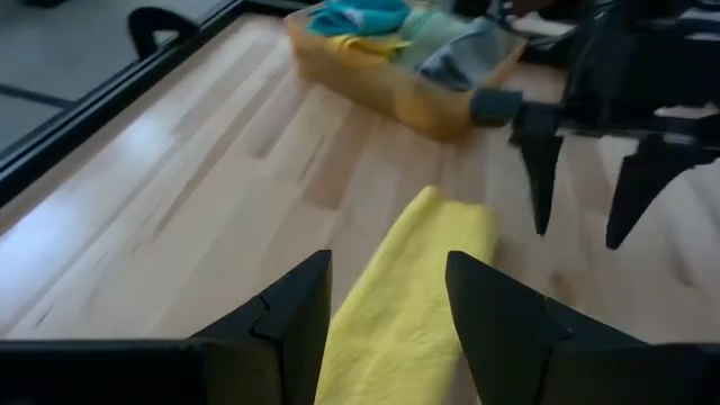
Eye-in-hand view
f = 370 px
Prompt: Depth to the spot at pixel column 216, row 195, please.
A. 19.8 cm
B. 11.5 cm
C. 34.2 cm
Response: C

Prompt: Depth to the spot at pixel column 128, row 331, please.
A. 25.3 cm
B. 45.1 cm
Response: A

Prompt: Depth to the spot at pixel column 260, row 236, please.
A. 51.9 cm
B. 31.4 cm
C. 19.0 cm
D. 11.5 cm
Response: B

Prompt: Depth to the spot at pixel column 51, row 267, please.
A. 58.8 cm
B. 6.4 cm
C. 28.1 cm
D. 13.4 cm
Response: C

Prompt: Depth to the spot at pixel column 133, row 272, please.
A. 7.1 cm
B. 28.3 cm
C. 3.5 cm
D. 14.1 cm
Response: B

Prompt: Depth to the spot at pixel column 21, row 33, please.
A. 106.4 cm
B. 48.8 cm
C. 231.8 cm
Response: C

